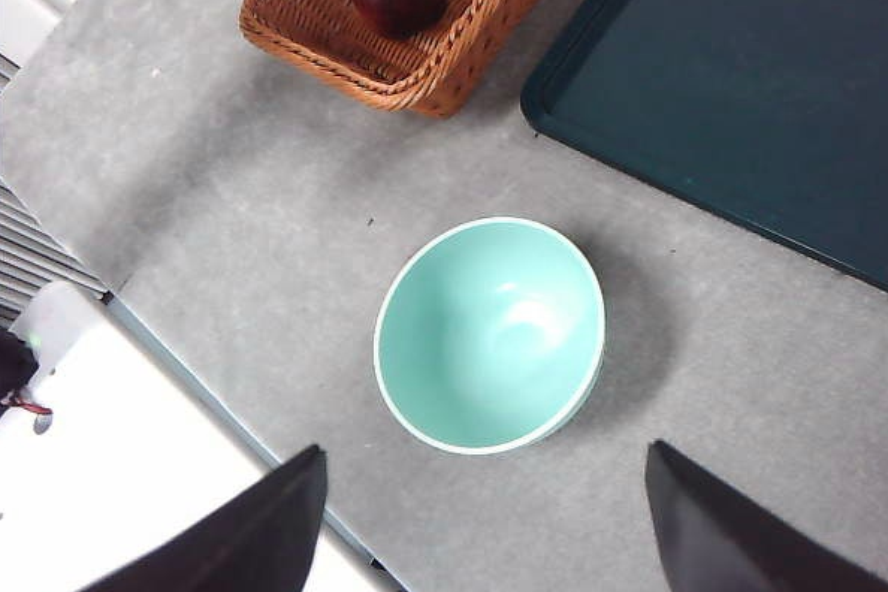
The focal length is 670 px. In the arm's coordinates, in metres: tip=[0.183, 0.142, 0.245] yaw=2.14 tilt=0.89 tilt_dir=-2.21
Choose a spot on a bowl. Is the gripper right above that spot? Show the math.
Bowl: at (491, 332)
Going straight down, the gripper lands at: (677, 562)
Error right in the picture ≈ -0.086 m
Error up in the picture ≈ 0.122 m
Picture right, in the arm's axes = (cos(yaw), sin(yaw)) = (cos(2.14), sin(2.14)) = (-0.539, 0.842)
Picture up, in the arm's axes = (-sin(yaw), cos(yaw)) = (-0.842, -0.539)
Move = error right × picture right + error up × picture up = -0.086 × (-0.539, 0.842) + 0.122 × (-0.842, -0.539) = (-0.056, -0.138) m
Target = tip + move = (0.183, 0.142) + (-0.056, -0.138) = (0.127, 0.004) m
Length of the move = √((-0.056)² + (-0.138)²) = 0.149 m
Lined up (within 0.02 m)? 0.149 ≥ 0.02, so no
